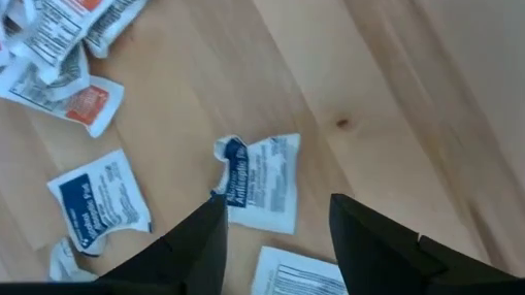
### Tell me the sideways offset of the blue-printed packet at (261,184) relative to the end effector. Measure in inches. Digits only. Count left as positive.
+0.3

